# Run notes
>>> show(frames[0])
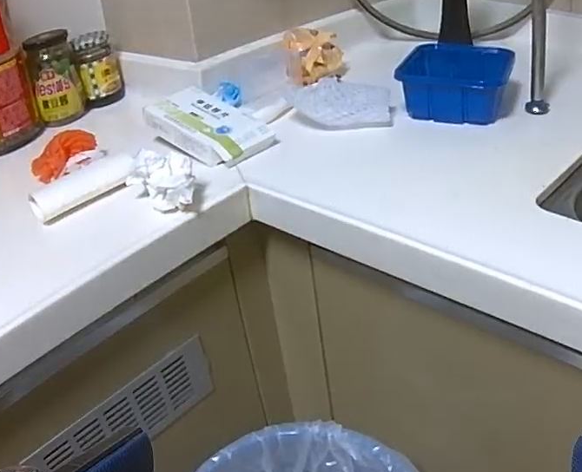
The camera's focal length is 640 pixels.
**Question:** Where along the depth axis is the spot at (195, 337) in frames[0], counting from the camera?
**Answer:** 657 mm.

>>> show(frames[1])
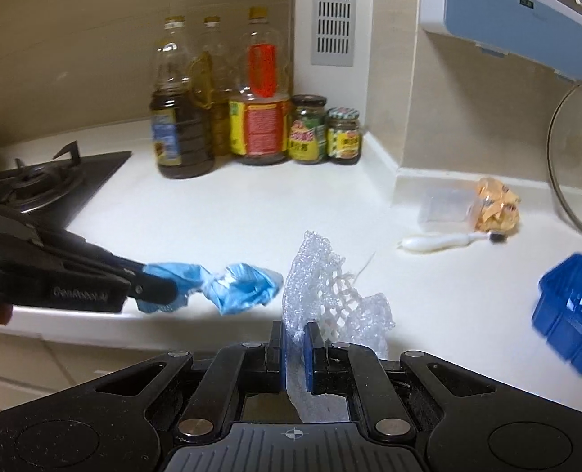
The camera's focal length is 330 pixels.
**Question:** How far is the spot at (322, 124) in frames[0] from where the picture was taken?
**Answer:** 731 mm.

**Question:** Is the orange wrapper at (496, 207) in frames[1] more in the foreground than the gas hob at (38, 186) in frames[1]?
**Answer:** Yes.

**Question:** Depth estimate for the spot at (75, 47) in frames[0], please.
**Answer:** 856 mm.

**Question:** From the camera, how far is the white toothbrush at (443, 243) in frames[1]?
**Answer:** 395 mm.

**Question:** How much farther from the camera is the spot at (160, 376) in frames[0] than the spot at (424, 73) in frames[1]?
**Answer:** 245 mm.

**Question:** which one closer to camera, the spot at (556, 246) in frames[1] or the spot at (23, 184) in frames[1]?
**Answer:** The spot at (556, 246) in frames[1].

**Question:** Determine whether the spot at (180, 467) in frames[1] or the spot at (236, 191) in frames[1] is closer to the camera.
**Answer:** The spot at (180, 467) in frames[1].

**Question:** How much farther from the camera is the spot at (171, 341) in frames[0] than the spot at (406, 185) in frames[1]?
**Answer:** 169 mm.

